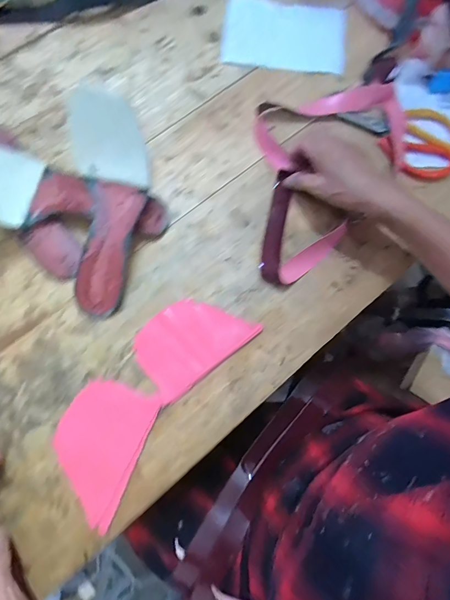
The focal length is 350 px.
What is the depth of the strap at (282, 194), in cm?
48.5
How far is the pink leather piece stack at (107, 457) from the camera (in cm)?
38.4
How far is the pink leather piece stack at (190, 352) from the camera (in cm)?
41.6
